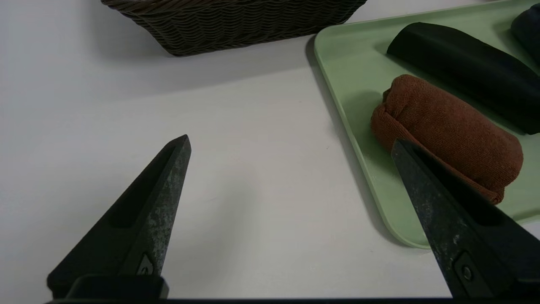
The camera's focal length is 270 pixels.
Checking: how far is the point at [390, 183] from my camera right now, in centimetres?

26.0 centimetres.

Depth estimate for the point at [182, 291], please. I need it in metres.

0.219 metres.

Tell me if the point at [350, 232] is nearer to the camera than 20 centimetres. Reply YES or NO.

NO.

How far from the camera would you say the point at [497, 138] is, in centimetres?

21.6 centimetres.

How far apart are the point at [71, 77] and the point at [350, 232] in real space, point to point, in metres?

0.342 metres.

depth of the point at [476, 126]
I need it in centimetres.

21.7 centimetres.

